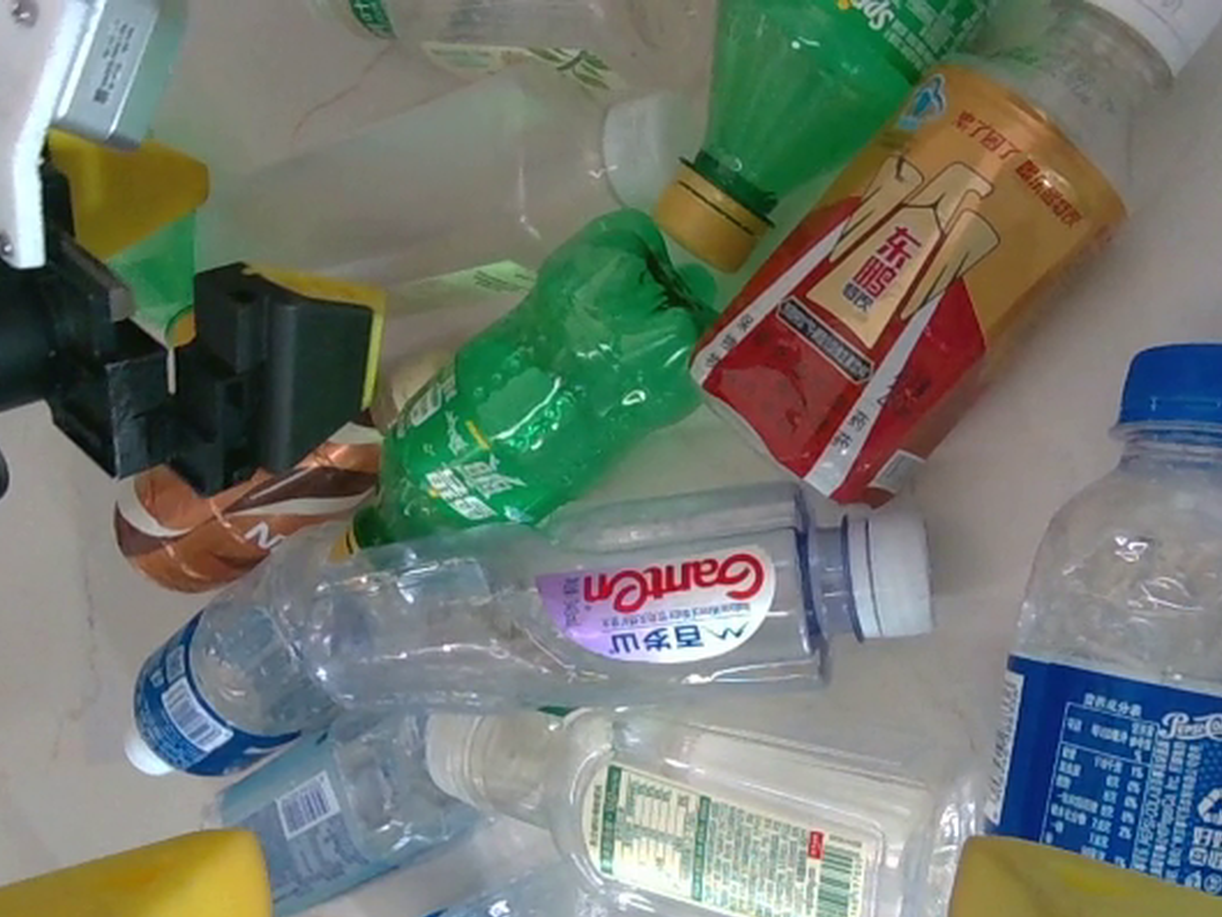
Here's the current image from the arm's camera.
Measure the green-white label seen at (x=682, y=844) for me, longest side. About 3.0 inches.
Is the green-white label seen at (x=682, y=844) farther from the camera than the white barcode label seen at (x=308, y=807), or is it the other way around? The white barcode label.
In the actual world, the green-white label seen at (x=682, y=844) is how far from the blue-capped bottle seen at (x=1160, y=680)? About 4.4 inches.
